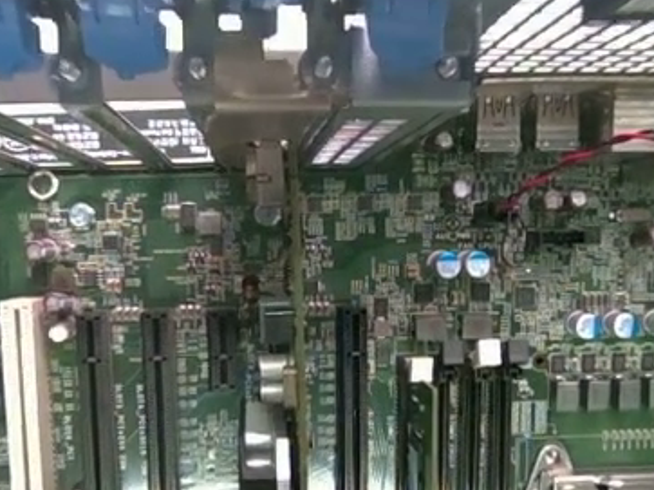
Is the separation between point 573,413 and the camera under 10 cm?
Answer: no
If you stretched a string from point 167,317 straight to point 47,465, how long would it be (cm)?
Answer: about 6.0 cm
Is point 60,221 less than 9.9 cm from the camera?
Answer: no
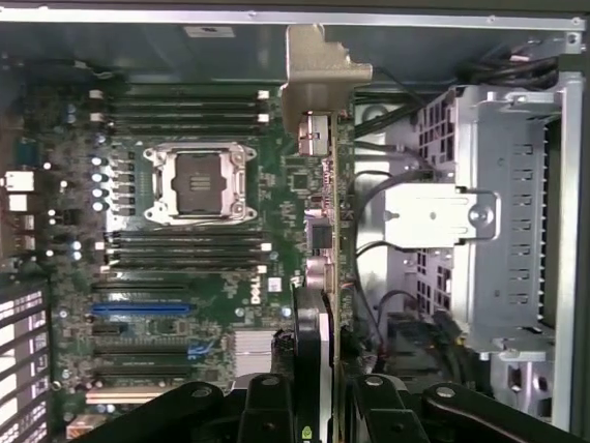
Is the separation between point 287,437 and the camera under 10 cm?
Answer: yes
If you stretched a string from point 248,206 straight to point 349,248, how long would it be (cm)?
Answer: about 10.2 cm
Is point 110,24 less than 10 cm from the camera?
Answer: no
